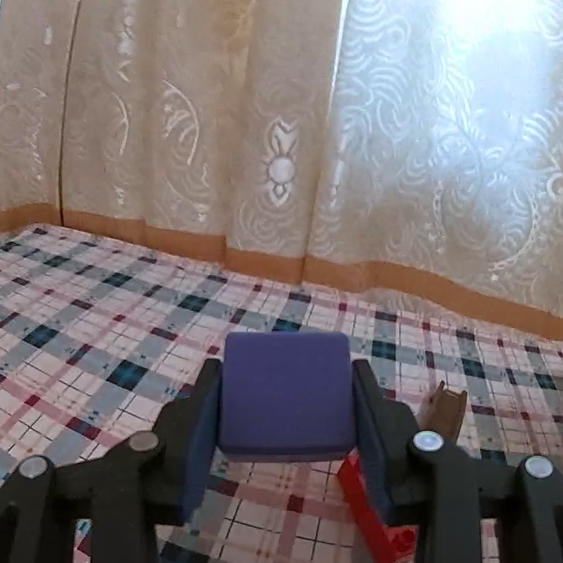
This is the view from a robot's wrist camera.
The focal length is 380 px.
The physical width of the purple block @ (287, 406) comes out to 4 centimeters.
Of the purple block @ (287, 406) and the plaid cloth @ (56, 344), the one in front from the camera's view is the purple block.
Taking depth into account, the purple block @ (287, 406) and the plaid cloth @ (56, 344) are 22 centimeters apart.
